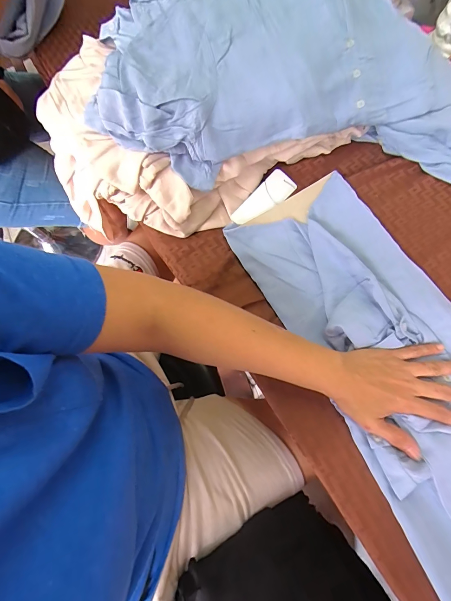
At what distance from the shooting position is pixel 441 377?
1.247 ft

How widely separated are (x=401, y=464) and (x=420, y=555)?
0.296 ft

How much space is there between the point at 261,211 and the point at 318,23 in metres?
0.258

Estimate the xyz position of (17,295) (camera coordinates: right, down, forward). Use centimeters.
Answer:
(-14.4, -0.5, 21.9)

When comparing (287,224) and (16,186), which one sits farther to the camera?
(16,186)

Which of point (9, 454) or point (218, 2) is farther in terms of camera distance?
point (218, 2)

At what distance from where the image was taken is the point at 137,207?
475 millimetres

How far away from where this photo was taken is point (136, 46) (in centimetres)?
41.4

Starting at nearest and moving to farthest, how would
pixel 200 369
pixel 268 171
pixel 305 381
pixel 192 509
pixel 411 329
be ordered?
pixel 305 381
pixel 411 329
pixel 192 509
pixel 268 171
pixel 200 369

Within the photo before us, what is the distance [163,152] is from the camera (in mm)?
428

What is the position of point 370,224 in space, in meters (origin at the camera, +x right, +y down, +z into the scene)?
(0.219, -0.116, 0.444)

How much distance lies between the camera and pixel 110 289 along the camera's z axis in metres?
0.264

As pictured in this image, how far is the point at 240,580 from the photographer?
389mm

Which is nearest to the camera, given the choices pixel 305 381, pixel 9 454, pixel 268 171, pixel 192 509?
pixel 9 454

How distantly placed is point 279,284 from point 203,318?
16.7 cm

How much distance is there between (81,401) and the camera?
0.933 ft

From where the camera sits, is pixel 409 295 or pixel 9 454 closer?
pixel 9 454

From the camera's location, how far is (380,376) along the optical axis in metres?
0.366

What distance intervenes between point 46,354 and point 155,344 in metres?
0.094

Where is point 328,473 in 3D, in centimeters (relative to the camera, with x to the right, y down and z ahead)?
(12.7, 20.9, 38.6)

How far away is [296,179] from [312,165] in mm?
36

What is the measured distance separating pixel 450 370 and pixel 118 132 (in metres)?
0.543

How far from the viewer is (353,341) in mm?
389
